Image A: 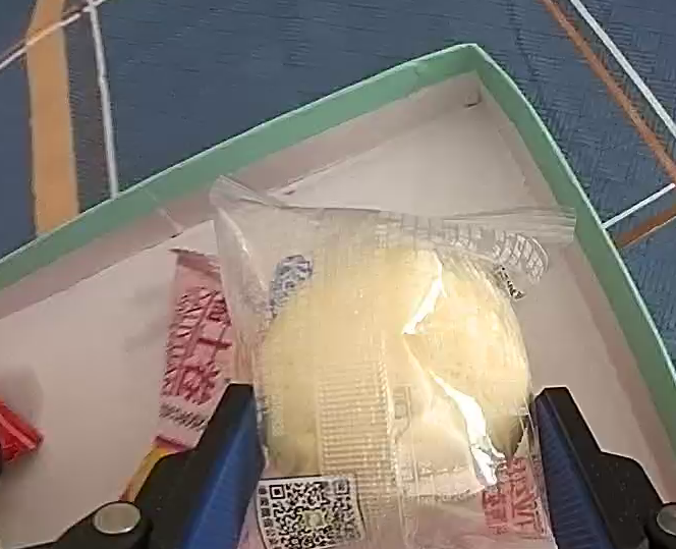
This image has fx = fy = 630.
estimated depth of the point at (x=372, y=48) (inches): 9
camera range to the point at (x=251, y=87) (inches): 10
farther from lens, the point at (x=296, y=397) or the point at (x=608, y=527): point at (x=296, y=397)
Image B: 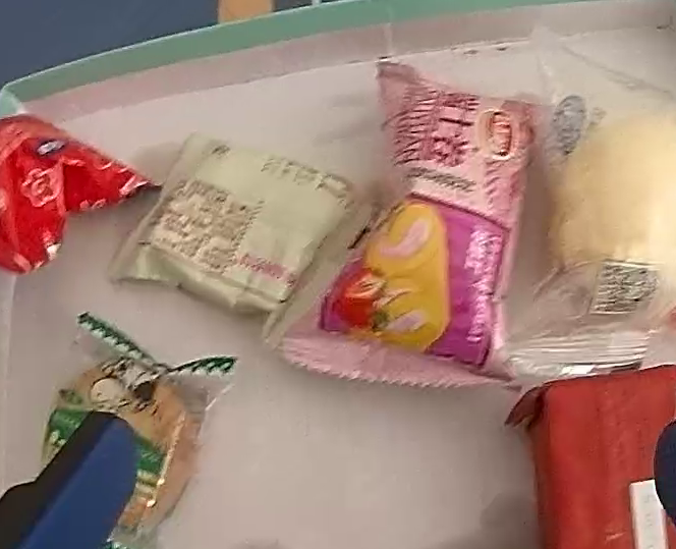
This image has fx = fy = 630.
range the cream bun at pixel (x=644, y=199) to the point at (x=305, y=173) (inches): 4
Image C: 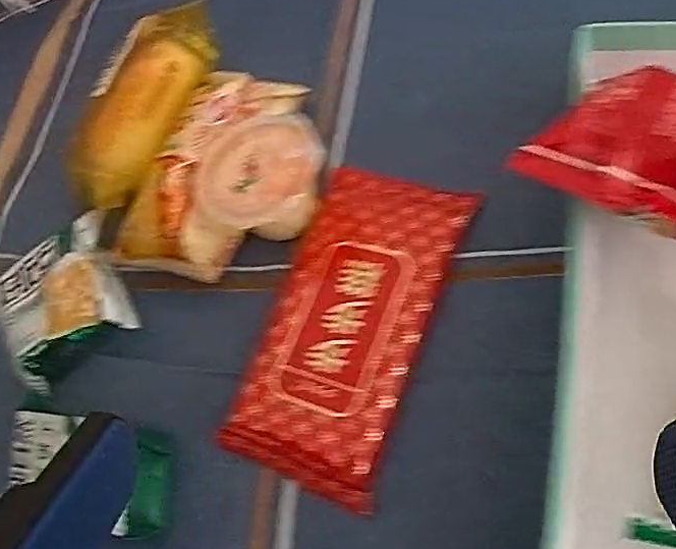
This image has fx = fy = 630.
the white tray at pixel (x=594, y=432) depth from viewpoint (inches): 7
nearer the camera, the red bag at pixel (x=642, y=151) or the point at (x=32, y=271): red bag at pixel (x=642, y=151)
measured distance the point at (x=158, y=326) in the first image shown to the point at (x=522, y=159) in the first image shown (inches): 5
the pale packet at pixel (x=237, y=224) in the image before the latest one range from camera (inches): 8
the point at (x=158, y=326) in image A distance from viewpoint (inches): 9
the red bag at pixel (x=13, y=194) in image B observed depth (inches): 7
